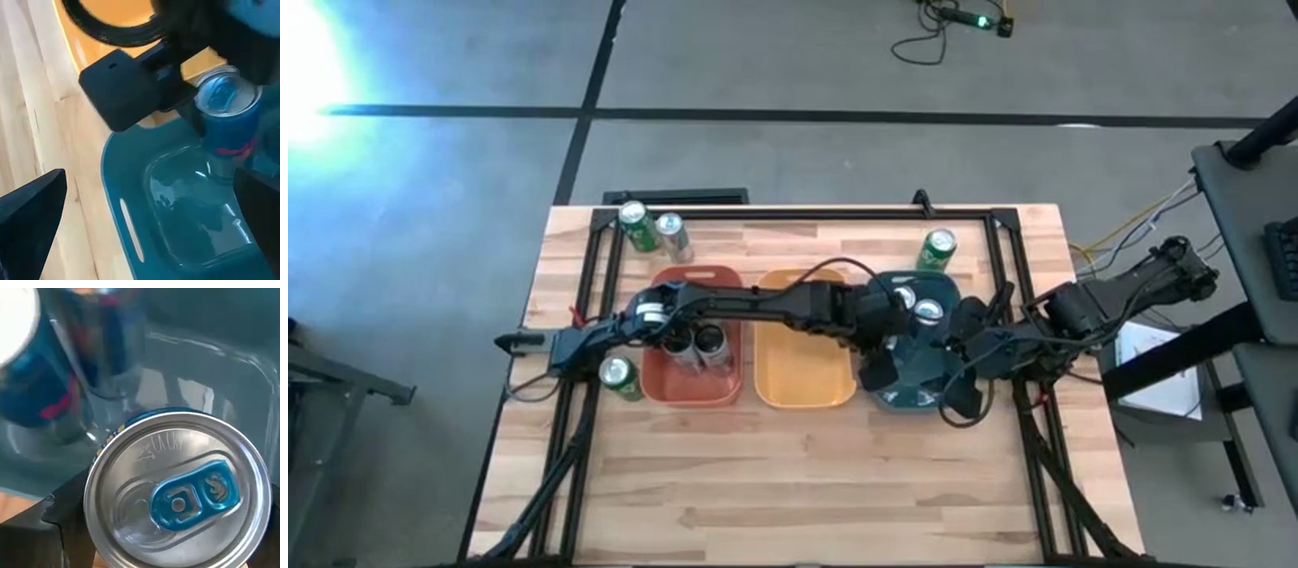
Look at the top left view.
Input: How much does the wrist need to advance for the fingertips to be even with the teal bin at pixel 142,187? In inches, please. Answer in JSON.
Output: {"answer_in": 7.3}
